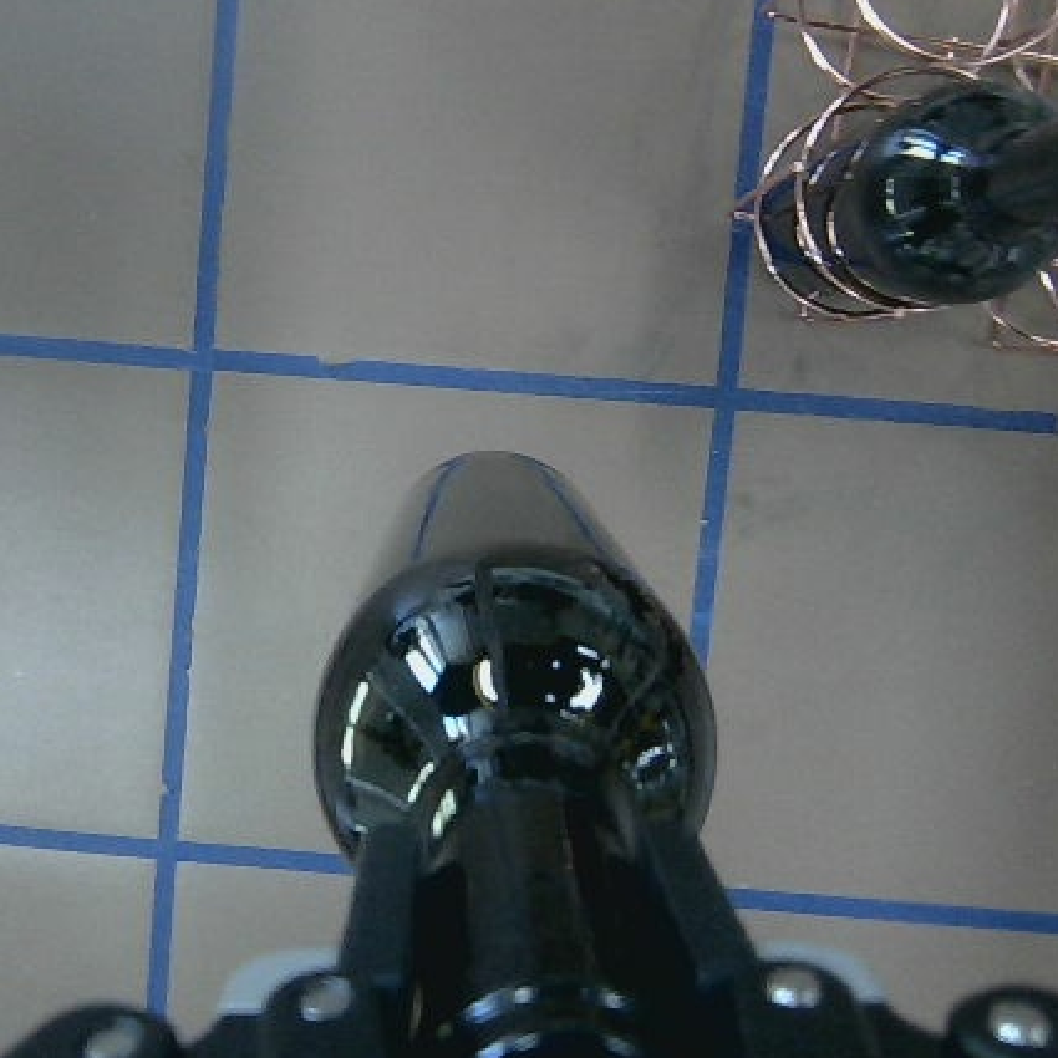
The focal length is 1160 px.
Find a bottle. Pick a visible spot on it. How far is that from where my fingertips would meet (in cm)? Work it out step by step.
Where the fingertips would meet: pixel (525, 887), depth ~ 16.0 cm
Bottle: pixel (937, 210), depth ~ 35.8 cm
Forward = object depth - fingertip depth = 35.8 - 16.0 = 19.8 cm
Right of the fingertips ~ 14.2 cm
Down from the fingertips ~ -13.8 cm
Total distance = sqrt(forward**2 + right**2 + down**2) = sqrt(19.8**2 + 14.2**2 + (-13.8)**2) = 28.0 cm
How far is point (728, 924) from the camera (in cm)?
12.8
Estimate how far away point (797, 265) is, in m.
0.472
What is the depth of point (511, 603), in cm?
19.9
